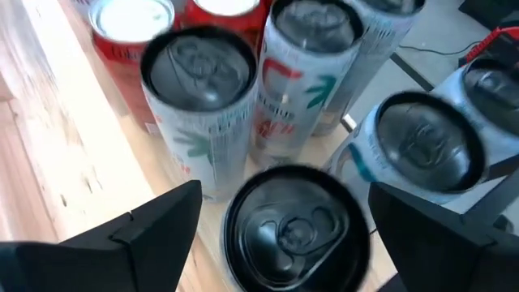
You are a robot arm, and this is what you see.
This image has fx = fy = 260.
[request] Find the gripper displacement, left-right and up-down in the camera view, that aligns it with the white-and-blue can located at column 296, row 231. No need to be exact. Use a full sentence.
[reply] Aiming the tool tip at the white-and-blue can located at column 296, row 231 without moving forward requires 0.01 metres right and 0.03 metres down.
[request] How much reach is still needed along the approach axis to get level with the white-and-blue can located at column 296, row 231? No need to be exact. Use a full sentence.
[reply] The fingertips would draw even with the white-and-blue can located at column 296, row 231 after a forward move of 0.01 metres.
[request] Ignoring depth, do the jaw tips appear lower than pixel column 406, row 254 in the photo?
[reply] No.
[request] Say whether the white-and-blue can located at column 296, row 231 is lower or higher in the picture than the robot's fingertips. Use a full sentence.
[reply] In the picture, the white-and-blue can located at column 296, row 231 appears lower than the robot's fingertips.
